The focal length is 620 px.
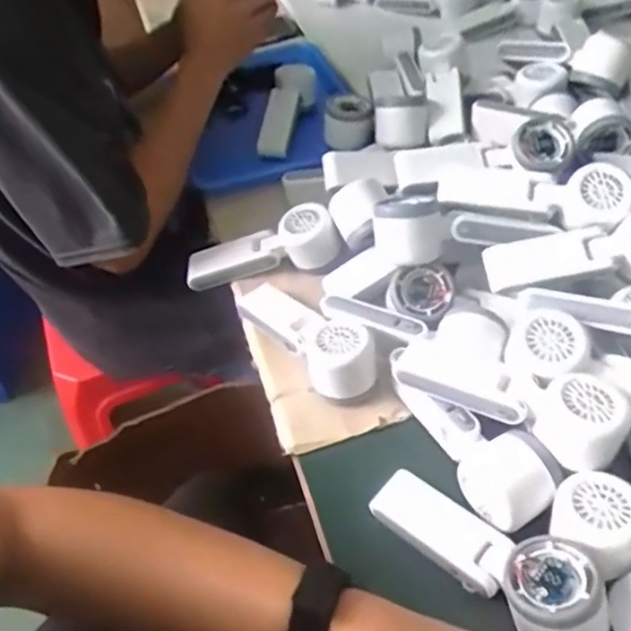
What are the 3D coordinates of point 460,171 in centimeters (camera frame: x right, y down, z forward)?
(14.1, -14.0, 60.5)

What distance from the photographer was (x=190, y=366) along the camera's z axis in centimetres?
96.2

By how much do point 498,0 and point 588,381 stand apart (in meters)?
0.799

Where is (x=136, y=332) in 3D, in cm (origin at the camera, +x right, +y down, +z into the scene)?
(-26.0, 2.4, 90.3)

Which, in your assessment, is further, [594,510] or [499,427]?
[499,427]

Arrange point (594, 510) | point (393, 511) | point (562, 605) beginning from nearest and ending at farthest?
point (562, 605)
point (594, 510)
point (393, 511)

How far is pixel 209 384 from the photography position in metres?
0.986

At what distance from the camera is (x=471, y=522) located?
0.440 metres

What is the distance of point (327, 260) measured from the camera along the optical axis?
670 mm

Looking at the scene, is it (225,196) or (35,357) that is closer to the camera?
(225,196)

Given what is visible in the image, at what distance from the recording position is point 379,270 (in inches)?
24.15

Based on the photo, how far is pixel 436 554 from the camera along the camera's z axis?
43.4cm

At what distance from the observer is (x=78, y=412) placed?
1.072 metres

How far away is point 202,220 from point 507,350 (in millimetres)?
438

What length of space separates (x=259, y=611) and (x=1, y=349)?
5.052 ft

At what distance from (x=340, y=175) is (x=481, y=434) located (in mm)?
335

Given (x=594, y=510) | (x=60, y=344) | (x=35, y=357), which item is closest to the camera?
(x=594, y=510)

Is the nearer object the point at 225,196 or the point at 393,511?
the point at 393,511

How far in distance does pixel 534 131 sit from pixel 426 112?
0.477 feet

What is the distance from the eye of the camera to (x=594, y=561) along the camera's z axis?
389 mm

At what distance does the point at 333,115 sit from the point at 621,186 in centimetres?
38.3

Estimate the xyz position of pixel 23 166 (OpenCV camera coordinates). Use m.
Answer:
(-0.304, -0.155, 0.648)

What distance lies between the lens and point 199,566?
1.146ft
